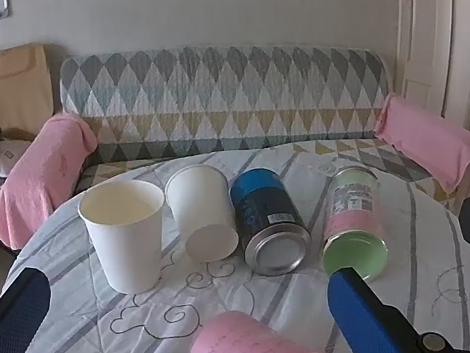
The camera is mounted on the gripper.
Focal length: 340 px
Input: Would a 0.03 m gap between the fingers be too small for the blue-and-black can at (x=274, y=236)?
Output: Yes.
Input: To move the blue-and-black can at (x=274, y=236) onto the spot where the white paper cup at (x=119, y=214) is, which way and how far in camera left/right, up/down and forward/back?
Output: 0.134 m left, 0.021 m up and 0.007 m back.
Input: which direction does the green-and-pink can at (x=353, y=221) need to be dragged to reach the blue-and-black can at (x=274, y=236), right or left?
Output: Left.
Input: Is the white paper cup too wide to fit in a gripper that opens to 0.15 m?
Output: No.
